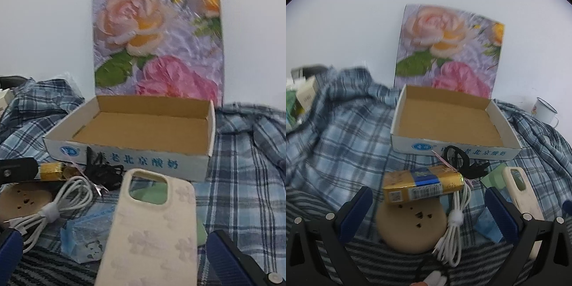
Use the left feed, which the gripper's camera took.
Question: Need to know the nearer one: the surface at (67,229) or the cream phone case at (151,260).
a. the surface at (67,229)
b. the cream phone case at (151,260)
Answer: b.

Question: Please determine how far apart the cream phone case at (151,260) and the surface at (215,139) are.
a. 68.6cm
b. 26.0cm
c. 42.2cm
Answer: b.

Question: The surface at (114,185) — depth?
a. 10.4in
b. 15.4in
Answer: a.

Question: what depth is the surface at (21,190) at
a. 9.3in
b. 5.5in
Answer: a.

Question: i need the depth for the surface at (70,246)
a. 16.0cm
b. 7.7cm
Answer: a.

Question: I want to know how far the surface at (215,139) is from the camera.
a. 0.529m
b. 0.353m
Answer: b.

